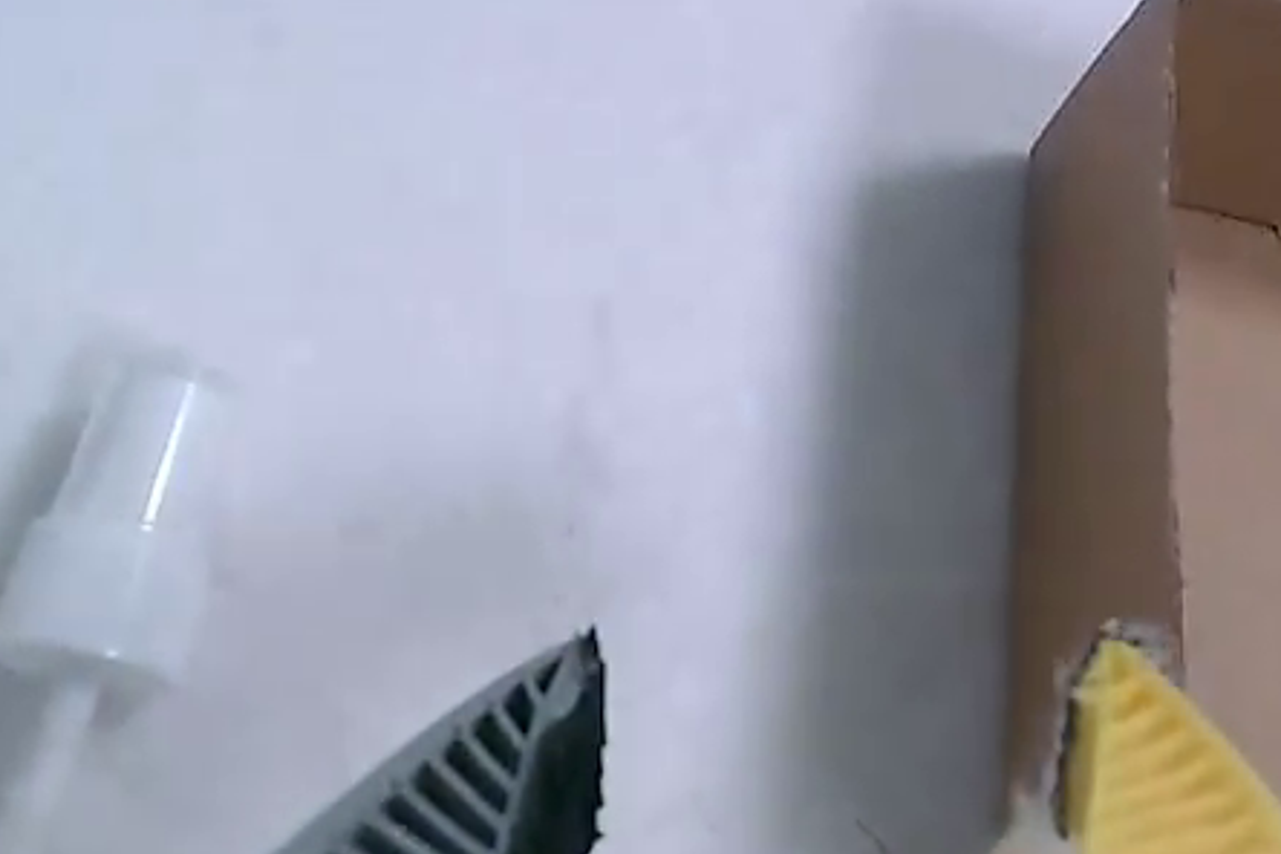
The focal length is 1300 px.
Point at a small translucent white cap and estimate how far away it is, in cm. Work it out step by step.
Position in the image: (102, 607)
Edge pixels: (73, 678), (201, 372)
Apparent size = √((201 − 73)² + (678 − 372)²) = 332 px
Actual size ≈ 4.7 cm
Depth = focal length × actual size ÷ apparent size = 1300 × 4.7 ÷ 332 = 18.4 cm
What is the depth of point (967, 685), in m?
0.209
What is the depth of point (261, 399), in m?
0.199
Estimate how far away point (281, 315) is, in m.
0.205
